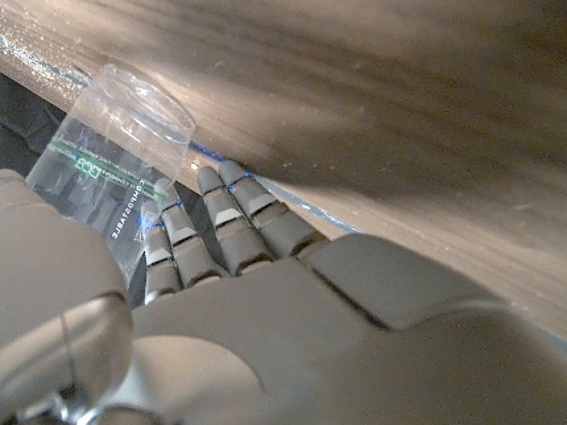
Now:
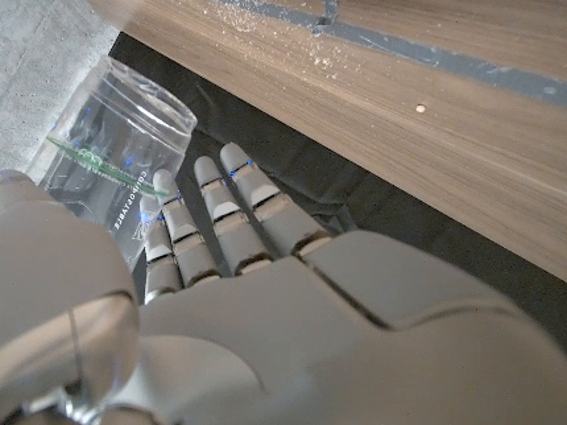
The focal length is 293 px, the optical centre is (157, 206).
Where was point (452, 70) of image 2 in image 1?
[193, 147]
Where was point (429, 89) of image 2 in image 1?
[190, 154]
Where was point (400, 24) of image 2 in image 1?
hidden
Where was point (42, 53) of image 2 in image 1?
out of view
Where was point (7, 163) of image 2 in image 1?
out of view
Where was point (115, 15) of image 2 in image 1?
out of view
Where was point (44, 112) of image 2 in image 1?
out of view
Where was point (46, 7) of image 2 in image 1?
out of view
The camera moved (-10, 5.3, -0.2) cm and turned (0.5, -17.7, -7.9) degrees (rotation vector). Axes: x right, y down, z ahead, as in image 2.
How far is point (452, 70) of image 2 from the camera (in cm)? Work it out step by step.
In image 1: (193, 147)
Lens distortion: small, but non-square pixels can throw off triangulation
Depth ≈ 19.2 cm
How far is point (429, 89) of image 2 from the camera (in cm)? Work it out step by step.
In image 1: (190, 154)
Lens distortion: small, but non-square pixels can throw off triangulation
Depth ≈ 21.9 cm
